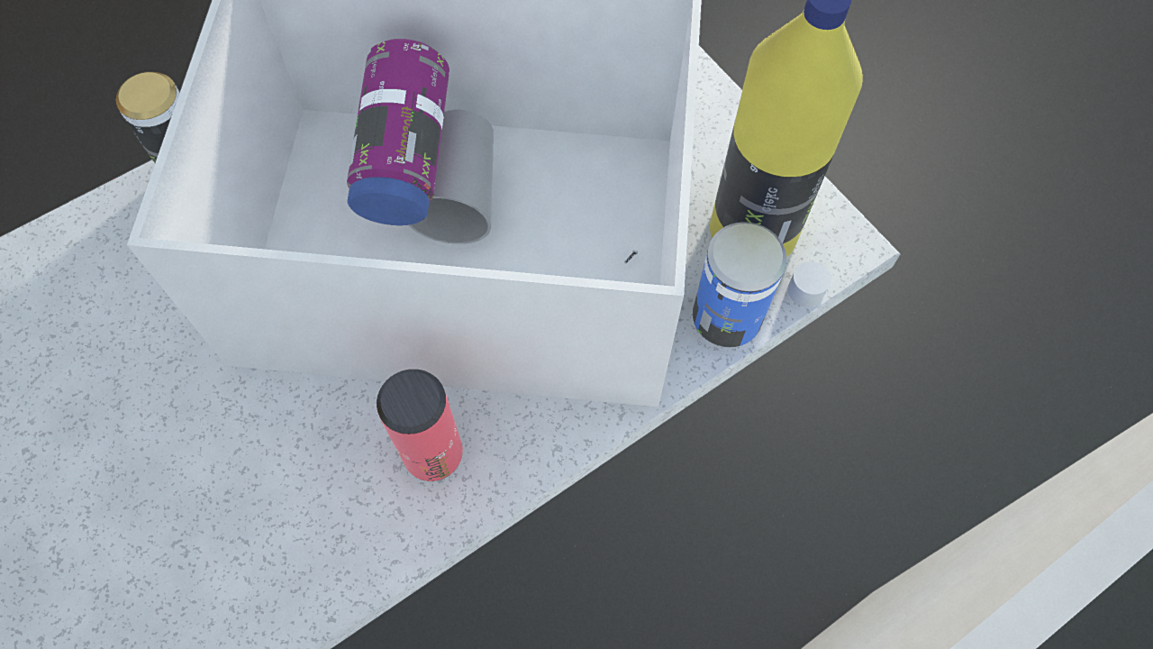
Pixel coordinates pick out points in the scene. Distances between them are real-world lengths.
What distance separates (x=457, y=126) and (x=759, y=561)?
0.931 metres

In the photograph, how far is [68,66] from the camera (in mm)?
1957

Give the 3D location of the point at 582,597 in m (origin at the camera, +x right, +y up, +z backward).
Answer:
(0.009, -0.427, -1.507)

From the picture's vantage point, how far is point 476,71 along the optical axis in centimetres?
92.9

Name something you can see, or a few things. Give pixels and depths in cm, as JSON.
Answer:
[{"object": "cup", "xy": [461, 181], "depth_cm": 88.1}, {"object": "jar", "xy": [397, 132], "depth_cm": 81.7}]

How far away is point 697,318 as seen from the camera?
2.911ft

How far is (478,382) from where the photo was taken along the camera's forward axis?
2.833 ft

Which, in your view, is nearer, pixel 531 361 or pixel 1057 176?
pixel 531 361

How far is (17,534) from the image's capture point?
2.693 feet

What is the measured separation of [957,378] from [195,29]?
1.650m

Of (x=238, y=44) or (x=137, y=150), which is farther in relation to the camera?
(x=137, y=150)

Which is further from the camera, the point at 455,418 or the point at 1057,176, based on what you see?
the point at 1057,176

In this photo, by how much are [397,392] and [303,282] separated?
0.355ft

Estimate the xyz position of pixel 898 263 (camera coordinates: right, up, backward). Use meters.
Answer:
(0.592, 0.112, -1.767)

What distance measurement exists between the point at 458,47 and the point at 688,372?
0.371 m

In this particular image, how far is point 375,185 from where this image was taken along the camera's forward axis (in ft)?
2.639

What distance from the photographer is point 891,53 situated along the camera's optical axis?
6.498 ft

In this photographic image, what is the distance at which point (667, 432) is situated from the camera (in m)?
1.625
